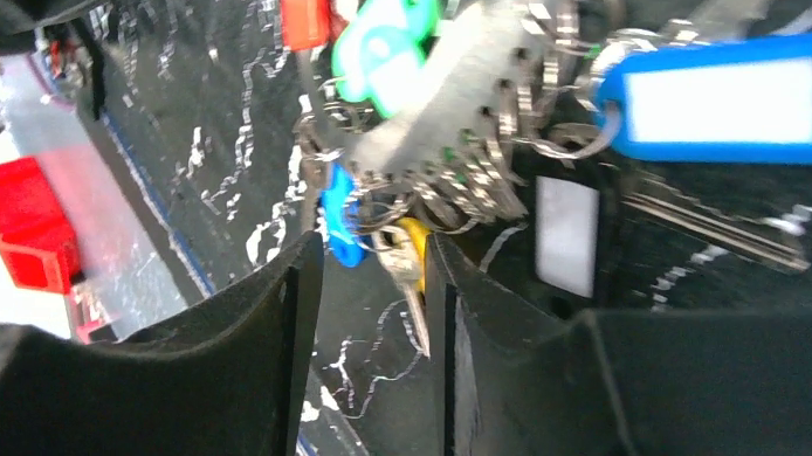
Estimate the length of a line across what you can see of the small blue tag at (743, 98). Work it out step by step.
Physical span ≈ 2.1 cm
Endpoints: (743, 42), (743, 163)
Span in pixels = 163 − 42 = 121 px
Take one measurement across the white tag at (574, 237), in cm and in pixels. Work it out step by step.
Physical span ≈ 1.5 cm
Endpoints: (537, 237), (596, 237)
Span in pixels = 596 − 537 = 59 px
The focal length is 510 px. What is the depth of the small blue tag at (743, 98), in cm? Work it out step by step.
Depth = focal length × physical span / span in pixels = 510 × 2.1 / 121 = 8.9 cm
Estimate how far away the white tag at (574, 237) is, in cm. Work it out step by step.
Depth = focal length × physical span / span in pixels = 510 × 1.5 / 59 = 13.0 cm
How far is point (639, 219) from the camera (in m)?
0.112
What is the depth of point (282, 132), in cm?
20.9
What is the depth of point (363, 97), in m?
0.151
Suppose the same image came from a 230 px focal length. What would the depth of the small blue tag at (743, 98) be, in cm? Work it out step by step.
Depth = focal length × physical span / span in pixels = 230 × 2.1 / 121 = 4.0 cm
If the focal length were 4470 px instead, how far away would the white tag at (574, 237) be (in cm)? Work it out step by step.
Depth = focal length × physical span / span in pixels = 4470 × 1.5 / 59 = 113.6 cm
